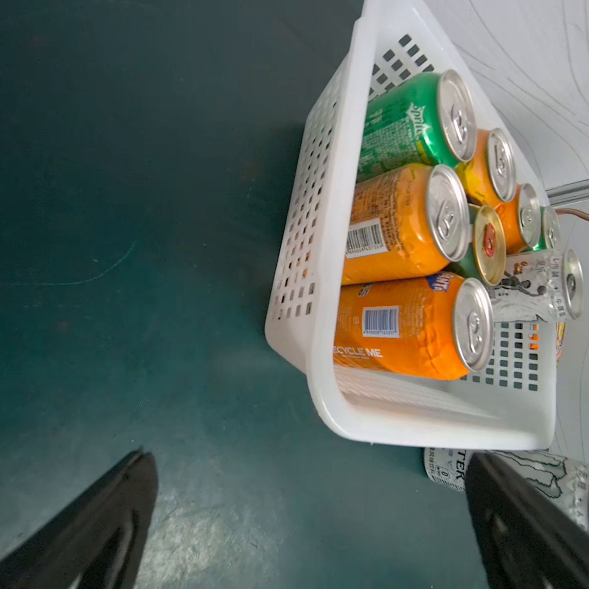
(1) Along the tool's pointing axis, how far past the tip is the green can near x=420, y=127 in metres?
Solution: 0.157
(2) Along the tool's pointing axis, how far past the tip is the white perforated basket near x=511, y=403 in metres?
Solution: 0.201
(3) Along the tool's pointing axis, how far past the tip is the orange can near x=410, y=227 in metres?
Solution: 0.113
(4) What lateral offset separates the orange can near x=410, y=227 from the gripper's fingertips in metres? Positive means right.
Solution: 0.054
(5) For the green can near x=420, y=127, what's the left/right correction for the gripper in metres? Use signs: + is right.
Solution: 0.066
(6) Should the end effector go left or right so it's aligned with the white perforated basket near x=511, y=403?
Solution: right
